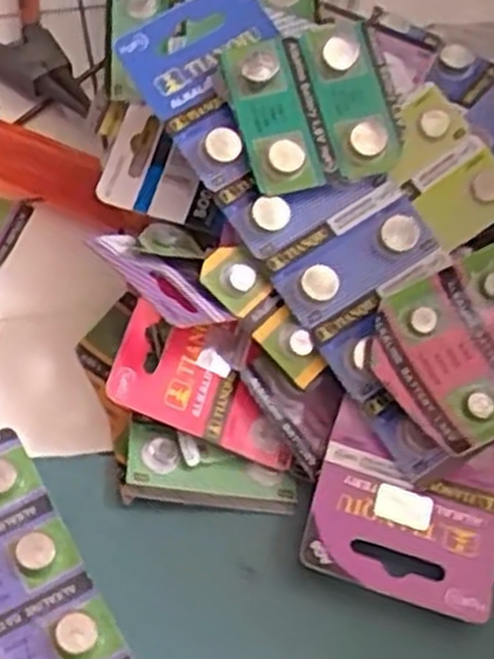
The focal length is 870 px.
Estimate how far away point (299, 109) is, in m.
0.266
